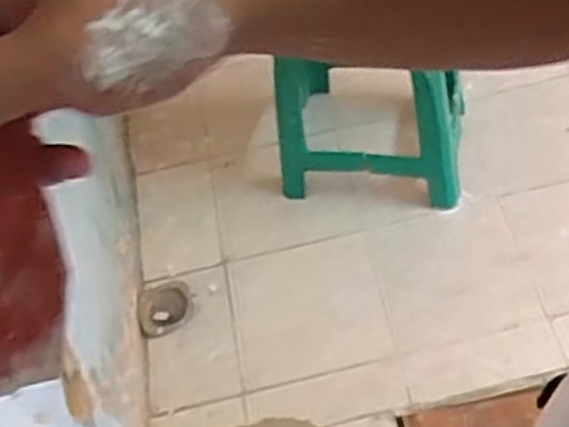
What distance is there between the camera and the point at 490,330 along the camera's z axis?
1635 millimetres

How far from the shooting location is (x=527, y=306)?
5.392ft

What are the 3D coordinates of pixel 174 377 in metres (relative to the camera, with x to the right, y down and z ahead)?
(-0.207, 0.314, 1.719)

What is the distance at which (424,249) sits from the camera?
69.86 inches

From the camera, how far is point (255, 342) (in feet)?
5.67

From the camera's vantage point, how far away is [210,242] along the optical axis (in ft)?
6.20

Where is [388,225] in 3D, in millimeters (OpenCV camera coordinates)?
(232, 22, 1824)

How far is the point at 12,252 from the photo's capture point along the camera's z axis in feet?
0.90

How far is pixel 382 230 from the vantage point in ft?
5.97

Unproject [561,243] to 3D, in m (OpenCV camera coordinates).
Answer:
(0.574, 0.062, 1.703)

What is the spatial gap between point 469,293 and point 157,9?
59.99 inches

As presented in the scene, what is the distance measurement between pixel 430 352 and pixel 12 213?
4.729 feet

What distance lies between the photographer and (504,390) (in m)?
1.57

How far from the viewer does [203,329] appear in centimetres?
177.1
